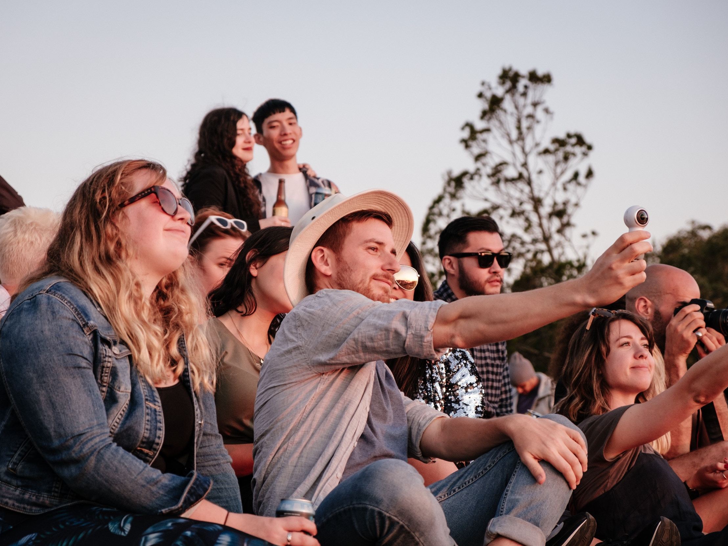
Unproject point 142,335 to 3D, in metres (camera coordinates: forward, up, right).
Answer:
(2.57, -0.21, -0.75)

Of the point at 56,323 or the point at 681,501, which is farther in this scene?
the point at 681,501

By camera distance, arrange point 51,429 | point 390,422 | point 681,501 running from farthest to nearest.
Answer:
point 681,501, point 390,422, point 51,429

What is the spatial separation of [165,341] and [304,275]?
0.80 metres

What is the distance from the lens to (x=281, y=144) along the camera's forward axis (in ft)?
21.7

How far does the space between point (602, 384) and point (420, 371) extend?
1013 millimetres

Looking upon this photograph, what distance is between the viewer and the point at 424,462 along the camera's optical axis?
3298 millimetres

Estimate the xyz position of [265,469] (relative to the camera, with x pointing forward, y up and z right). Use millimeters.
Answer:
(2844, -731, -366)

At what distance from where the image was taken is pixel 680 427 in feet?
15.1

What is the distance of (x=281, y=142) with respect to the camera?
6.62 metres

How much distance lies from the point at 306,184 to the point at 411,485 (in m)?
4.76

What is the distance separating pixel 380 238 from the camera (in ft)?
11.1

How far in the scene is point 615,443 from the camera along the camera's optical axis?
361cm

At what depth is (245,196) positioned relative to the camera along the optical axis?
6.23 metres

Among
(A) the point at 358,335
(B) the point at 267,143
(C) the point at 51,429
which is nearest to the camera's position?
(C) the point at 51,429

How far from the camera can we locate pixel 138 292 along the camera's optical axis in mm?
2734

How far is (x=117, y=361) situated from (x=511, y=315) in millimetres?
1269

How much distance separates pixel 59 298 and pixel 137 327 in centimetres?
28

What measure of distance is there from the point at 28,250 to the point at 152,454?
2.12 metres

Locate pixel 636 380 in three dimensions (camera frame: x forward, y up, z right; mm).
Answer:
(4223, -591, 1490)

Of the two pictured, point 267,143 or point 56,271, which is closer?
point 56,271

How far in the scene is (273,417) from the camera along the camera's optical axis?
291cm

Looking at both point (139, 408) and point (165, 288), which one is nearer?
point (139, 408)
